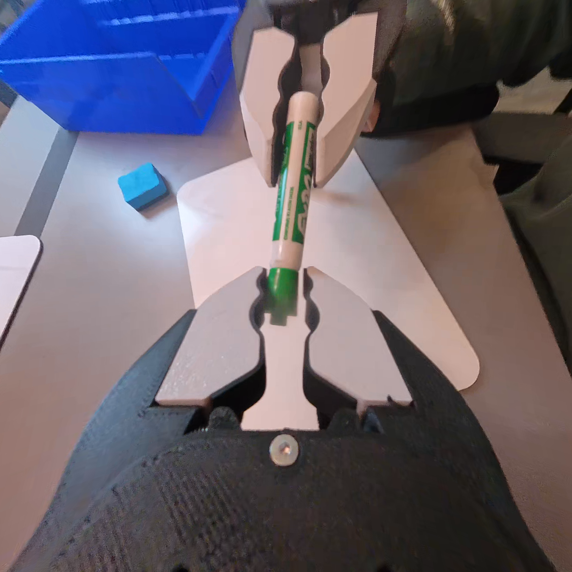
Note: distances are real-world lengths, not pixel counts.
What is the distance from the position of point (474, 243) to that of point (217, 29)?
49.4cm

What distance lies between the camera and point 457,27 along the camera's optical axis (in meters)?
0.212

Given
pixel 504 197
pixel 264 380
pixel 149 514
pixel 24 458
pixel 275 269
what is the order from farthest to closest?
pixel 504 197
pixel 24 458
pixel 275 269
pixel 264 380
pixel 149 514

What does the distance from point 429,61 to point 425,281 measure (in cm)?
20.6

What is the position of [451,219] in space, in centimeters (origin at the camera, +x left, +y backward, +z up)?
(-16.8, -24.4, 6.8)

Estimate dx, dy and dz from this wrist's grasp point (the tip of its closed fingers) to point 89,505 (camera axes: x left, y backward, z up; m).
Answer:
(0.036, 0.100, -0.050)

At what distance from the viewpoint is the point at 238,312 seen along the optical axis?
9.3cm

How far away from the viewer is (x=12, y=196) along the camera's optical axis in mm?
370

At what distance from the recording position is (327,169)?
0.394ft

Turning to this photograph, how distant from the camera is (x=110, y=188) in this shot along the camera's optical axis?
13.49 inches

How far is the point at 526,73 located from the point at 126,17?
1.924ft

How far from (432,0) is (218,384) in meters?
0.334

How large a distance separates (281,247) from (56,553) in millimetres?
106

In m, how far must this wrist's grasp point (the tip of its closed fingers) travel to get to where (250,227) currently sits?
0.153

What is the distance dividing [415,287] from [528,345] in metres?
0.094

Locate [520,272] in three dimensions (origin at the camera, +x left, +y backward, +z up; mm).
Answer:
(-211, -216, 12)

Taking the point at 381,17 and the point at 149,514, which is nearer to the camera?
the point at 149,514

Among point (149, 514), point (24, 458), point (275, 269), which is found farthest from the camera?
point (24, 458)

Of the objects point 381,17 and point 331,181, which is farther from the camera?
point 331,181

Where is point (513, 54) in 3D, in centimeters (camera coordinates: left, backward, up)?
(-22.3, -23.5, 22.7)

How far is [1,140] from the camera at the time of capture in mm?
432

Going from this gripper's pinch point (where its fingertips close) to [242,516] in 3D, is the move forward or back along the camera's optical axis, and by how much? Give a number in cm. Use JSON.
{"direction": "back", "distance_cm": 10.3}

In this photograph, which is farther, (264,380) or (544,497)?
(544,497)

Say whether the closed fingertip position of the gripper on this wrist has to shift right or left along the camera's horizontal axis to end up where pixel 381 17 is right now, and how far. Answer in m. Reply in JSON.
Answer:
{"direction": "right", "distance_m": 0.049}

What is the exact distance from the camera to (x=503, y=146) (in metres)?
0.342

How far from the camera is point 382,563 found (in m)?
0.037

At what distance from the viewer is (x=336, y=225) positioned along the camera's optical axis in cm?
26.2
